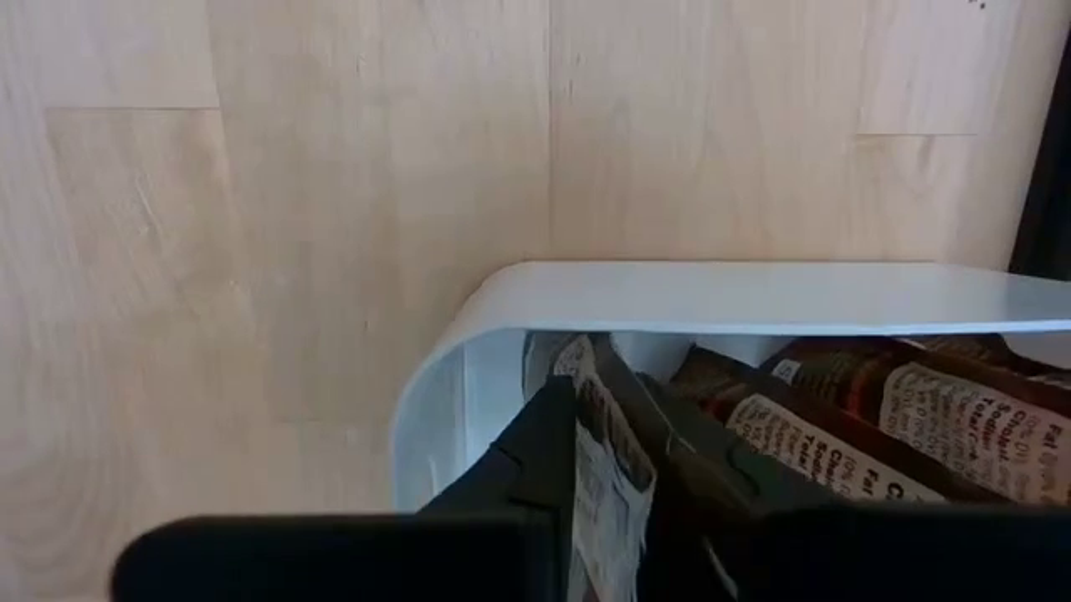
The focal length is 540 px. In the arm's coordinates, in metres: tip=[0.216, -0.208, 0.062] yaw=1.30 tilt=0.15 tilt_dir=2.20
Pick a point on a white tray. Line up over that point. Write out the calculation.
White tray: at (626, 286)
Where the gripper would land: (551, 310)
Offset right in the image ≈ 0.014 m
Offset up in the image ≈ 0.015 m
Image right, in the arm's axes = (cos(yaw), sin(yaw)) = (cos(1.30), sin(1.30)) = (0.267, 0.964)
Image up, in the arm's axes = (-sin(yaw), cos(yaw)) = (-0.964, 0.267)
Move = offset right · image right + offset up · image up = 0.014 · (0.267, 0.964) + 0.015 · (-0.964, 0.267) = (-0.011, 0.018) m
Target = tip + move = (0.216, -0.208) + (-0.011, 0.018) = (0.205, -0.190) m
Distance to move = √((-0.011)² + 0.018²) = 0.021 m
Lined up already (within 0.02 m)? 0.021 ≥ 0.02, so no
